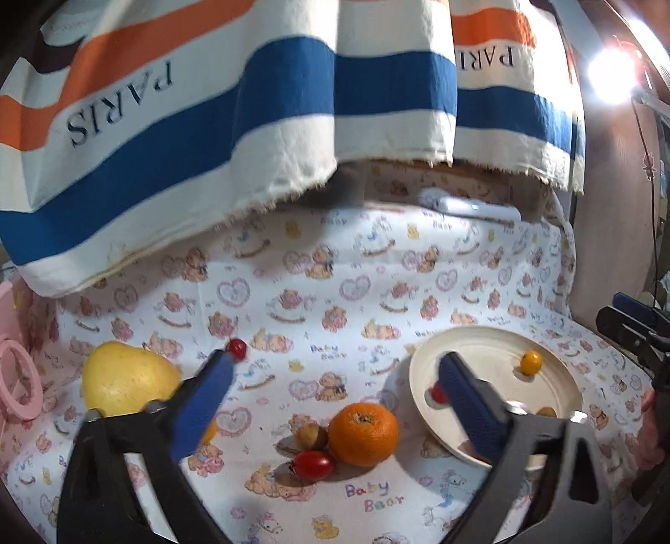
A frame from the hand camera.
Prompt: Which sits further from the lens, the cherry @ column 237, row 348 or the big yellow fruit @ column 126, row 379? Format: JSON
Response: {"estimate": "cherry"}

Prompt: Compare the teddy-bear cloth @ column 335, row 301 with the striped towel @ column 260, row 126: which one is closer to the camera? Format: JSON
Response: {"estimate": "striped towel"}

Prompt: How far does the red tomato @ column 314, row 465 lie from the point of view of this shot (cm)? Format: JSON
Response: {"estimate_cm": 14}

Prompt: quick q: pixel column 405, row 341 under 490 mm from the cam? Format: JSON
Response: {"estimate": true}

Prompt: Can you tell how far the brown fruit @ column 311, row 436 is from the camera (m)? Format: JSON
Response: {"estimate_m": 0.16}

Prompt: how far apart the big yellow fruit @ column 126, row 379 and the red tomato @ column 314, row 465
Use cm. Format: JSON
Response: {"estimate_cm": 14}

